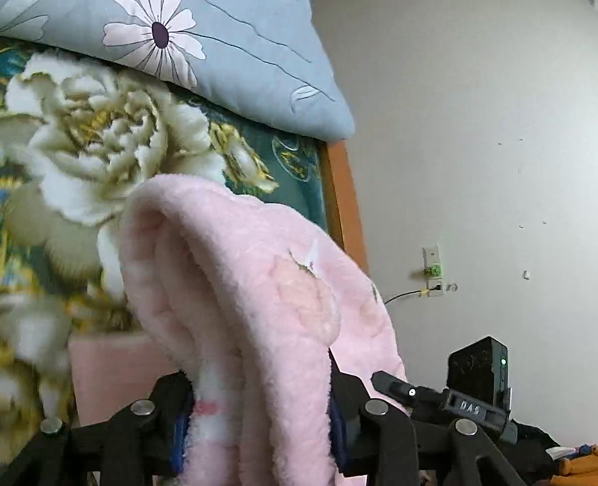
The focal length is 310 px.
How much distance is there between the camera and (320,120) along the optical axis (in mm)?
514

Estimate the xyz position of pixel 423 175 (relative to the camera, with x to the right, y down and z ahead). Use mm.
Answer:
(645, -347, 1491)

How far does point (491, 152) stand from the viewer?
1.289 meters

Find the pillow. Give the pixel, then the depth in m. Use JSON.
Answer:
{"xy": [177, 19], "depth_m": 0.269}

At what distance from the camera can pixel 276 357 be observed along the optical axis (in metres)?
0.079

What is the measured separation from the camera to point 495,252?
4.162 ft

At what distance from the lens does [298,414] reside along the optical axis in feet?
0.242

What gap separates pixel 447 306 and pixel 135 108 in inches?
58.90

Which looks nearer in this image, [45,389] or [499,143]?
[45,389]

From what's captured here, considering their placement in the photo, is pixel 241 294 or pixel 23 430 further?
pixel 23 430

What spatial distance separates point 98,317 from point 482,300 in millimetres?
1520

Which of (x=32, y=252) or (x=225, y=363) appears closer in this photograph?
(x=225, y=363)

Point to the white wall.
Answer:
(510, 125)

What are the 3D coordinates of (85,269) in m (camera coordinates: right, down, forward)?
(-0.173, 0.020, 0.209)

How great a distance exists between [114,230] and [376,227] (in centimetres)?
149.9

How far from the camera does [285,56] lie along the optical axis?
43.6 cm

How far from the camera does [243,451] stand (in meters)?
0.075

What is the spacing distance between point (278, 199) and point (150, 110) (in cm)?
21.9

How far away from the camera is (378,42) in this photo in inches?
63.83

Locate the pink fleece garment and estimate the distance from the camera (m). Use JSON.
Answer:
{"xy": [258, 307], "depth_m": 0.084}
